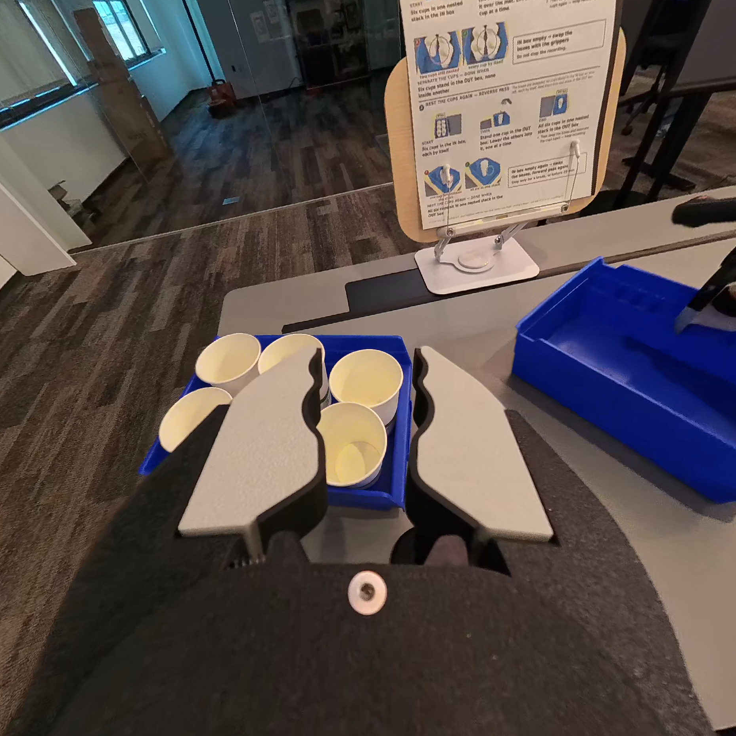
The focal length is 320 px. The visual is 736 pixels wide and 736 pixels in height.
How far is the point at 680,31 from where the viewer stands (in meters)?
2.290

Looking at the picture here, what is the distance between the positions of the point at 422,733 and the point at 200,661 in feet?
0.096

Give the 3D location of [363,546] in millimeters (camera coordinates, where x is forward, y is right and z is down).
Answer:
(370, -5, 206)

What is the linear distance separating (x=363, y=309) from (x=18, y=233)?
3175 mm

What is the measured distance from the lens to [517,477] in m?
0.073

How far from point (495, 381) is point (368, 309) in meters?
0.278

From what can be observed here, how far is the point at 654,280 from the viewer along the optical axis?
446 millimetres

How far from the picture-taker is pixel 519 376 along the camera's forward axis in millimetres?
482

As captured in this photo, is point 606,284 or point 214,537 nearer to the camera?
point 214,537

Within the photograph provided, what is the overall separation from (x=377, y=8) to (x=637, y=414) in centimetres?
623.5

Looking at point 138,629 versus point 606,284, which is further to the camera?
point 606,284

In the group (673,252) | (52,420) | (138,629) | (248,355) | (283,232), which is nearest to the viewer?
(138,629)

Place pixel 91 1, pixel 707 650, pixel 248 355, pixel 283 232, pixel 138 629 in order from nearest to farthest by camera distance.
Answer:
pixel 138 629
pixel 707 650
pixel 248 355
pixel 283 232
pixel 91 1

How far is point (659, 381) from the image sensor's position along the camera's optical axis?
441mm

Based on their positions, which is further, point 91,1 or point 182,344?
point 91,1

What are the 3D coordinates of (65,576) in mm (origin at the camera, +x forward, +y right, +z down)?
(1082, -1012, 699)

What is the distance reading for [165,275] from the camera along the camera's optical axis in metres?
2.282

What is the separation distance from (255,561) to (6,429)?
7.468 ft

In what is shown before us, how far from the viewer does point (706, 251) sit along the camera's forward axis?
1.997ft

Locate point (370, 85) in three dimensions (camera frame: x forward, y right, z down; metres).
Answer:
(5.005, 0.053, -4.414)

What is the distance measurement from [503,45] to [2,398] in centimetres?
251.6

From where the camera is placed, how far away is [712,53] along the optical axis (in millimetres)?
702

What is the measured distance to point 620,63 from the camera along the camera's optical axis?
1.459 feet
